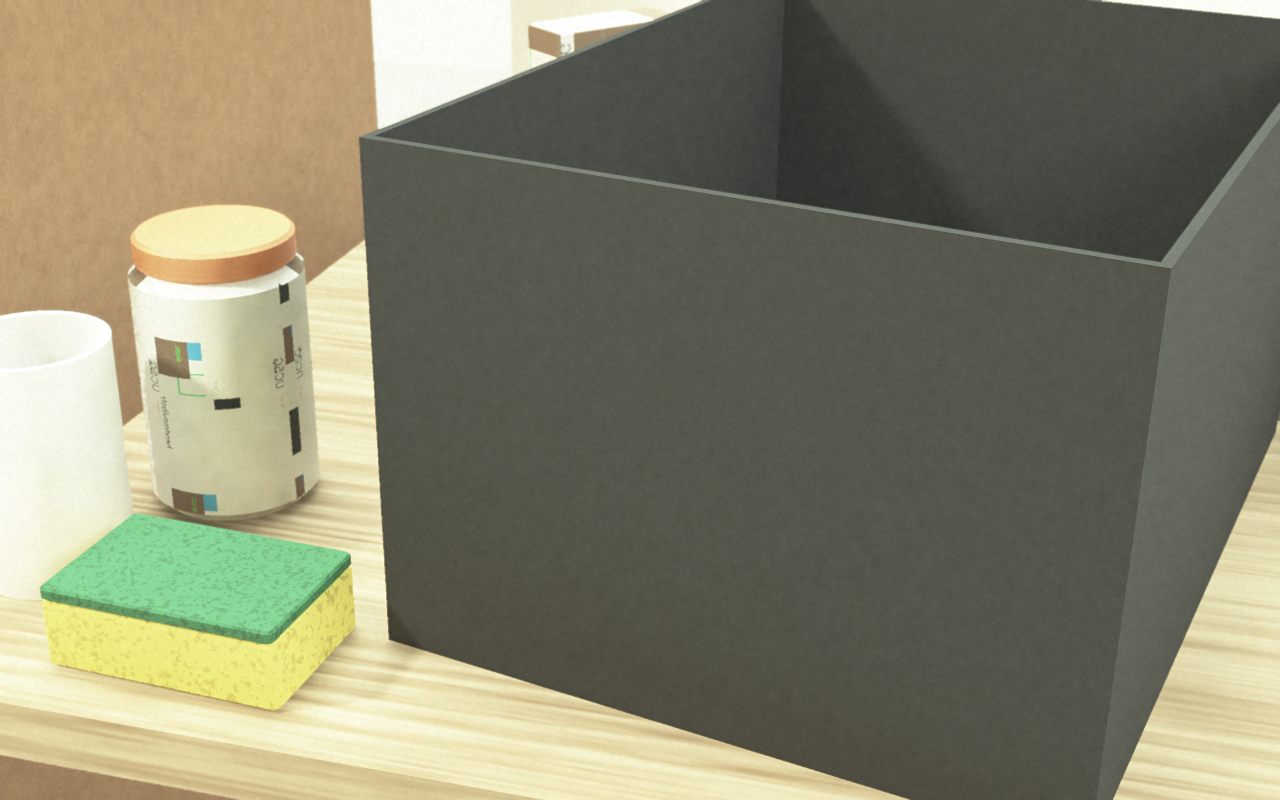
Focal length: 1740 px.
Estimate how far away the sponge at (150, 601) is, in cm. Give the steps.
Physical size ≈ 12.3 cm
Opposite edges: (44, 582), (344, 637)
Size in pixels = √((344 - 44)² + (637 - 582)²) = 305 px
Distance from the camera = focal length × physical size / size in pixels = 1740 × 12.3 / 305 = 70.2 cm
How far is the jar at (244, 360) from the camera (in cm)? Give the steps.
Physical size ≈ 7.9 cm
Opposite edges: (139, 369), (310, 356)
Size in pixels = √((310 - 139)² + (369 - 356)²) = 171 px
Distance from the camera = focal length × physical size / size in pixels = 1740 × 7.9 / 171 = 80.4 cm
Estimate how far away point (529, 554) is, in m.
0.687
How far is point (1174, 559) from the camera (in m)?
0.666
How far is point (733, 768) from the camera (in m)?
0.660
